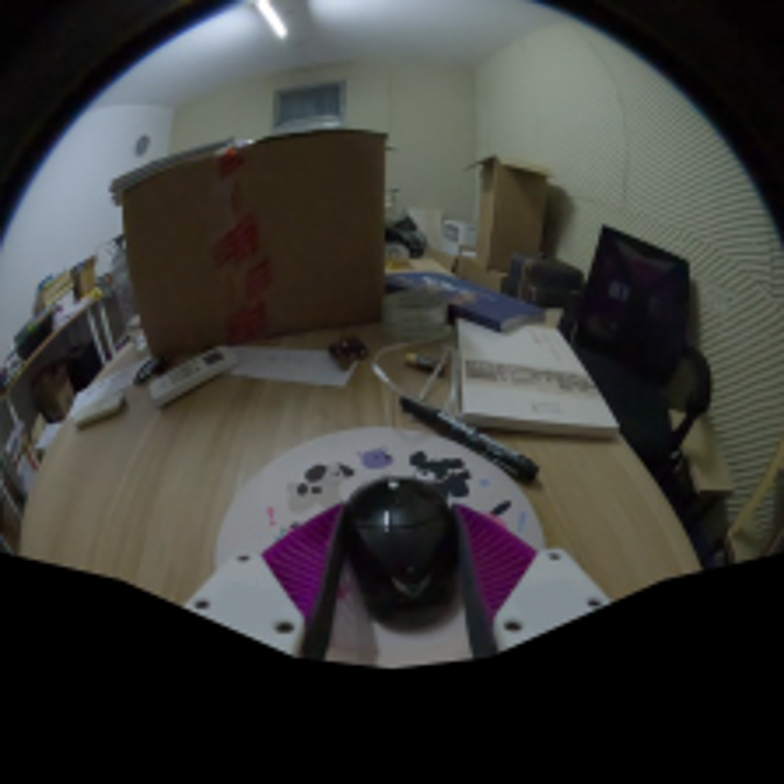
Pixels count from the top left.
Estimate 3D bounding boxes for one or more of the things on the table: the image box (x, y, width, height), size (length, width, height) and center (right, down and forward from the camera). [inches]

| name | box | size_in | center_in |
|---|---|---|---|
| black marker pen | [399, 399, 140, 84] | [5.3, 0.9, 0.6] | [2.6, 1.8, 10.2] |

